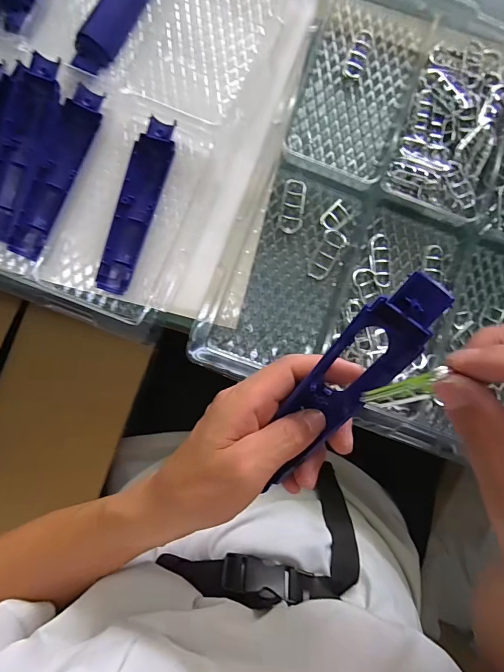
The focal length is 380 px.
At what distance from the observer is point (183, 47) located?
1.244ft

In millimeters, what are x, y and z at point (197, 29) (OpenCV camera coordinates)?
(-55, -307, 382)

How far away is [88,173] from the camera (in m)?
0.360

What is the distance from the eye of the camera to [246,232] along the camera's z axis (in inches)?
13.77

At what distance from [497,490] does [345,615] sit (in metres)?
0.177

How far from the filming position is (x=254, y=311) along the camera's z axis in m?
0.368

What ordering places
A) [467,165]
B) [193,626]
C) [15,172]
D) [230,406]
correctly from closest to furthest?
[230,406]
[193,626]
[15,172]
[467,165]

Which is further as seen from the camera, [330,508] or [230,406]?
[330,508]

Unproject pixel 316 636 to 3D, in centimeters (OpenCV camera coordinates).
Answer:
(4.4, 20.6, 26.2)

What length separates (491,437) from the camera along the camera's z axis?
0.164m

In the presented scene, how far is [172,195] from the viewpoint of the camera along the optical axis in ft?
1.208

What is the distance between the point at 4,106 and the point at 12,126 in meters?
0.017

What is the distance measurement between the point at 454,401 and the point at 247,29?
42.1 cm

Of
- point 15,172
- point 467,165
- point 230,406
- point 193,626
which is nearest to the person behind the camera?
point 230,406

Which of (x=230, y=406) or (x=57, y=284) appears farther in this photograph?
(x=57, y=284)

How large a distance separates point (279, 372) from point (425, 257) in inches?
9.20

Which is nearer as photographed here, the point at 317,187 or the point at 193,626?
the point at 193,626

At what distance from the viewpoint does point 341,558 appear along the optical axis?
332mm

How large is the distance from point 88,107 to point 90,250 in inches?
5.24

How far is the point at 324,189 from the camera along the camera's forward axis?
0.380m

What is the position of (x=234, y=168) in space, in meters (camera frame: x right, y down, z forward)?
(-0.018, -0.169, 0.383)

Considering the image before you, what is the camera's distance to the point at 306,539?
1.082ft

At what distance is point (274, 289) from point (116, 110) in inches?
9.06
